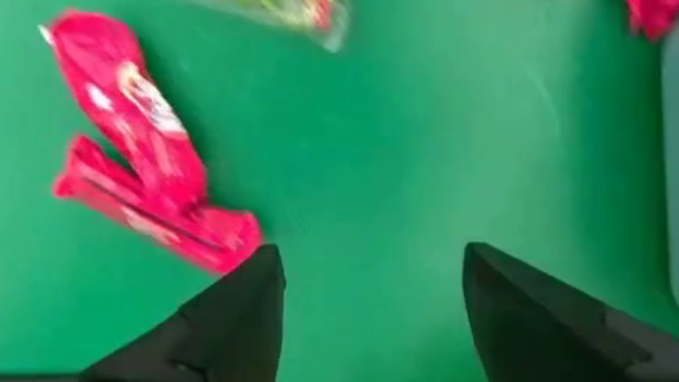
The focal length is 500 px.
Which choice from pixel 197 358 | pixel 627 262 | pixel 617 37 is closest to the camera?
pixel 197 358

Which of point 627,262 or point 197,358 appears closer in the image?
point 197,358

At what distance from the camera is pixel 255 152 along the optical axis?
0.21 meters

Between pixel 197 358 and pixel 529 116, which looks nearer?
pixel 197 358

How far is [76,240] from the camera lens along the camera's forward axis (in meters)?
0.22

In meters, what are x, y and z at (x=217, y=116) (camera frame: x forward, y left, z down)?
(0.208, 0.051, -0.031)

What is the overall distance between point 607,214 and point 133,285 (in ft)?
0.69

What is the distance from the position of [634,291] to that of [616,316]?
0.568ft

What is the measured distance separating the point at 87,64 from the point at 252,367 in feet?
0.50

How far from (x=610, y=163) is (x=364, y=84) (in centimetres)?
10.6

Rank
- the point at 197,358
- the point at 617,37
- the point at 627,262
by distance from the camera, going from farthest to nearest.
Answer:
the point at 627,262 → the point at 617,37 → the point at 197,358

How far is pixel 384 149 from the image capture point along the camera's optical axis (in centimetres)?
20.9

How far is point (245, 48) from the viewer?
201mm

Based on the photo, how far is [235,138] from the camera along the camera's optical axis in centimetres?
21.0

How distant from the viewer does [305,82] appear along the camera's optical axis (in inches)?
8.03

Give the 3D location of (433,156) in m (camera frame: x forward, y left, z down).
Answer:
(0.209, -0.039, -0.014)

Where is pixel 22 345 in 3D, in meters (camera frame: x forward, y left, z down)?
(0.238, 0.156, 0.076)

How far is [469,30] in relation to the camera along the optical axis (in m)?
0.20

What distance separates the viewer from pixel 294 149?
0.690ft

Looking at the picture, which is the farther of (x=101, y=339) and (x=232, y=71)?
(x=101, y=339)

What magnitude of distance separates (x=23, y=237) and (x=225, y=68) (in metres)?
0.12

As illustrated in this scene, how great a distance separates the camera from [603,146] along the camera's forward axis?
20.5 centimetres

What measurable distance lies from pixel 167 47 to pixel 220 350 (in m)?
0.17
